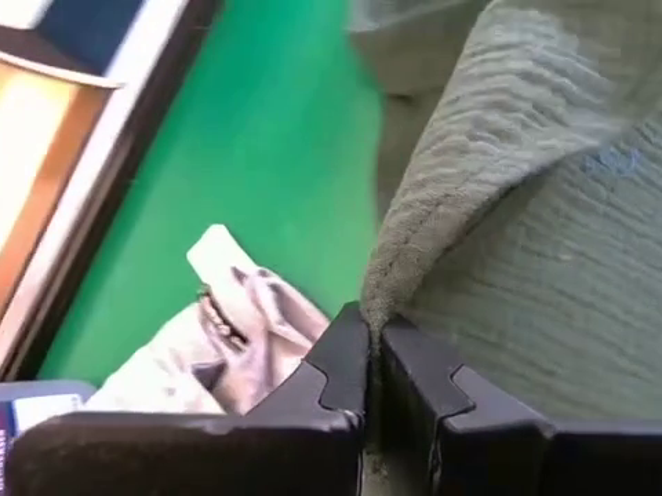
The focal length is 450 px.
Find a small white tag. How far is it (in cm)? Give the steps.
Location: (215, 255)
Endpoints: (198, 275), (237, 244)
Size in pixels = √((237 − 198)² + (275 − 244)²) = 50 px
True size ≈ 3.6 cm
Depth = focal length × true size ÷ size in pixels = 450 × 3.6 ÷ 50 = 32.4 cm
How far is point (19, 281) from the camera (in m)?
0.392
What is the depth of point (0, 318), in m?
0.387
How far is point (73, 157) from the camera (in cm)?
40.1
